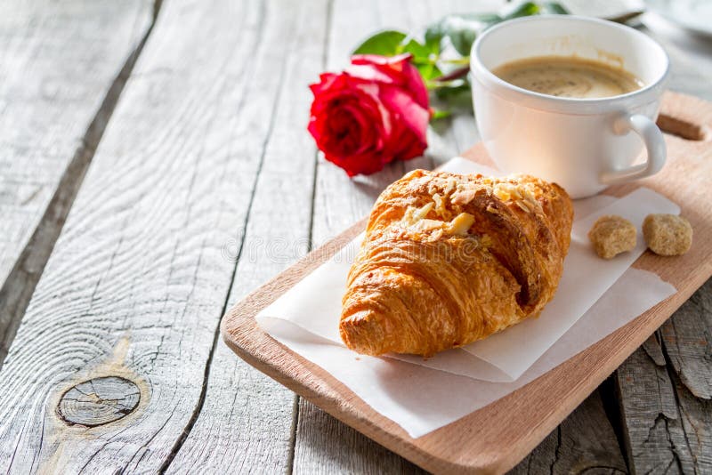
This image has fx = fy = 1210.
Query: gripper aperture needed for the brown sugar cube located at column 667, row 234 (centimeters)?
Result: 2.4cm
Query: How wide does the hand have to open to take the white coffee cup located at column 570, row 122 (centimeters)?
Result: 10.2cm
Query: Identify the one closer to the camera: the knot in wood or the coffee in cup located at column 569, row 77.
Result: the knot in wood
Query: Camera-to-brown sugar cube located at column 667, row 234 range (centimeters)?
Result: 55.4cm
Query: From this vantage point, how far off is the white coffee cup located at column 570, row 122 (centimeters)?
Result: 56.6cm
